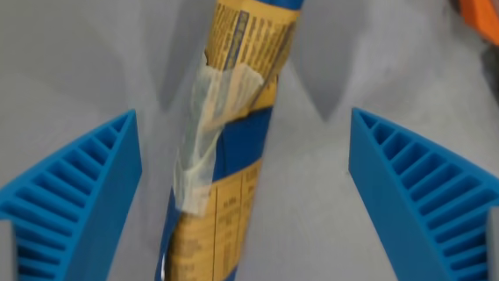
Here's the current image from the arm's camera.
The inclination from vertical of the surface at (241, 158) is 43°.
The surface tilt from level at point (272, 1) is 5°.
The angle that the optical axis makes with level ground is 66°.
